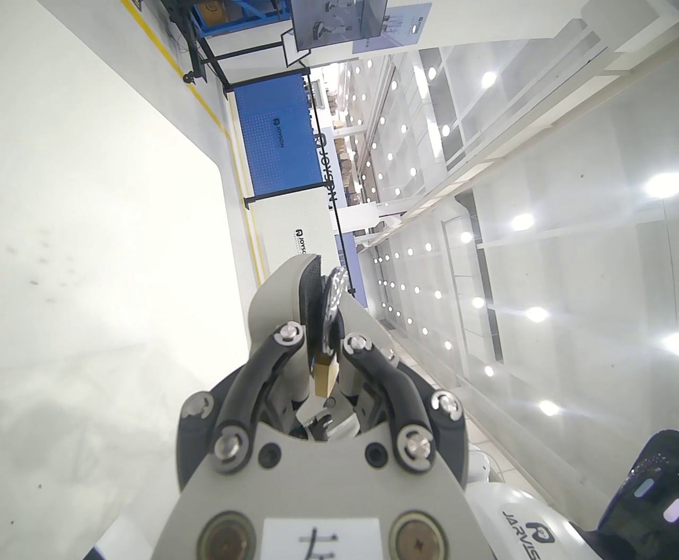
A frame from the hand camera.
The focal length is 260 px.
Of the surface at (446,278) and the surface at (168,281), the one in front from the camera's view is the surface at (168,281).
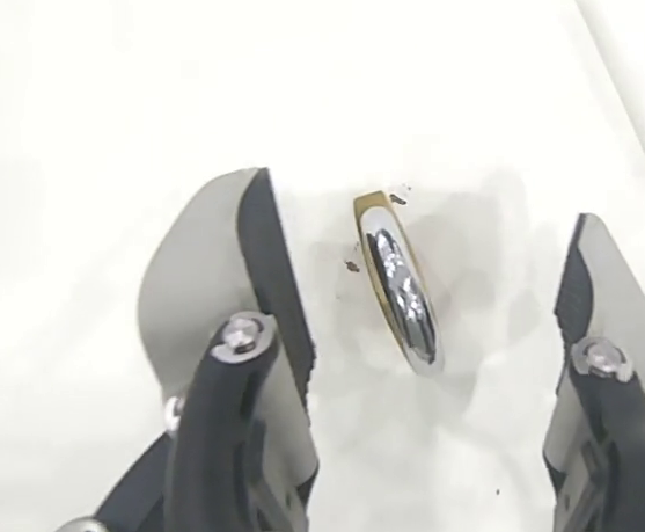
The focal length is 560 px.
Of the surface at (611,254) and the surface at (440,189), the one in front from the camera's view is the surface at (611,254).
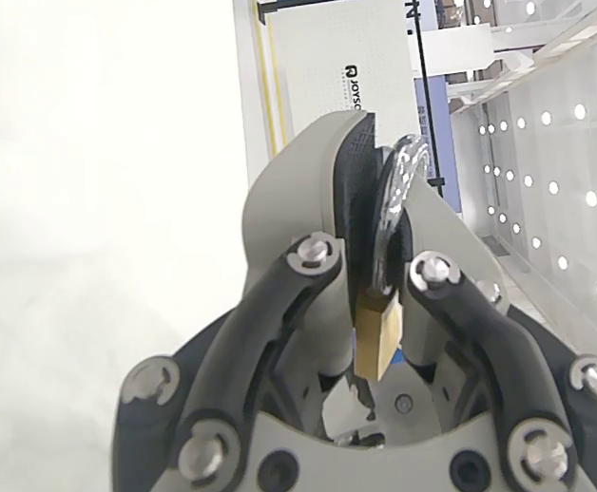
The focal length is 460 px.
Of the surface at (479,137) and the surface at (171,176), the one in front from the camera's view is the surface at (171,176).
